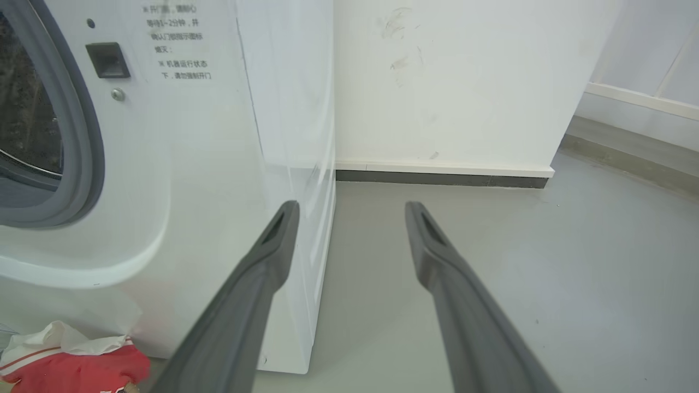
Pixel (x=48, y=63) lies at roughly 0.174 metres from the camera.
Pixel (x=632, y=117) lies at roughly 1.100 metres from the camera.
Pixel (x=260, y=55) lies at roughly 0.175 metres from the camera.
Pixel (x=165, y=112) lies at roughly 0.172 metres from the camera.
